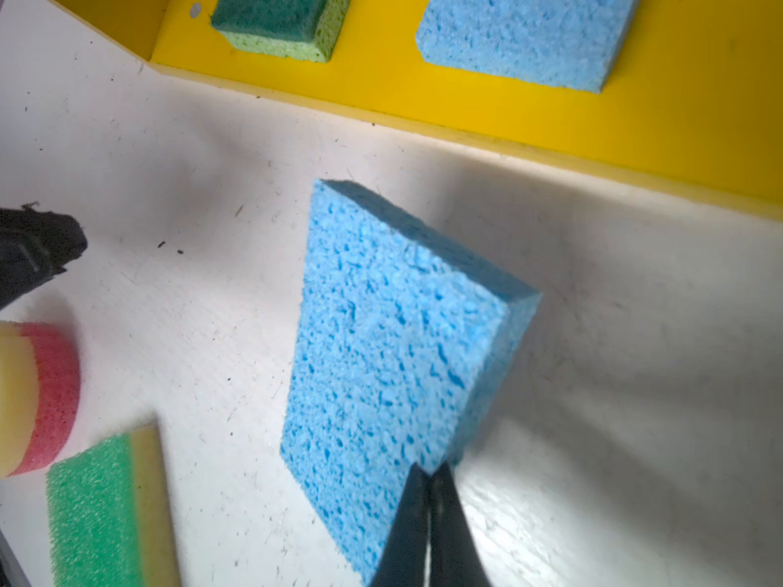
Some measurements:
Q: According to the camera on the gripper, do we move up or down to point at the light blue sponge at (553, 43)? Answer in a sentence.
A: To face the light blue sponge at (553, 43) head-on, the arm should shift in its camera frame up.
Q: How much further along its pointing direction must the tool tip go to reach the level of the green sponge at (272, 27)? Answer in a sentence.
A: The green sponge at (272, 27) lies ahead of the gripper tips, along the gripper axis, by 13 cm.
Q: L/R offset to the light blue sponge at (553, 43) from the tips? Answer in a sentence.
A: The arm's lateral step to align the jaws with the light blue sponge at (553, 43) is 4 cm right.
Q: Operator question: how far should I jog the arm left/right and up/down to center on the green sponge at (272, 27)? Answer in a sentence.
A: The end effector points straight at the green sponge at (272, 27) after shifting 7 cm left and 12 cm up.
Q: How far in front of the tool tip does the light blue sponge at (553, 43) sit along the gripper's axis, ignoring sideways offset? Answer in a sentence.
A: The approach depth from the fingertips to the light blue sponge at (553, 43) is about 8 cm.
